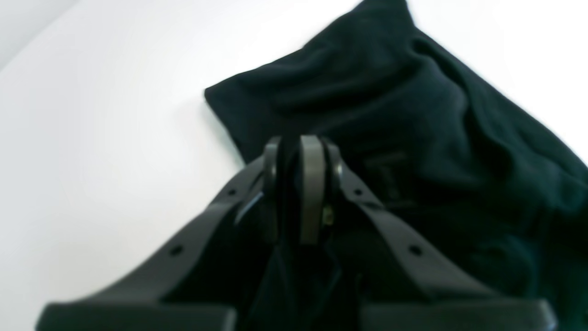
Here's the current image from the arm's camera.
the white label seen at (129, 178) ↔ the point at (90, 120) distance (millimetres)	Not in frame
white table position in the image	(100, 137)
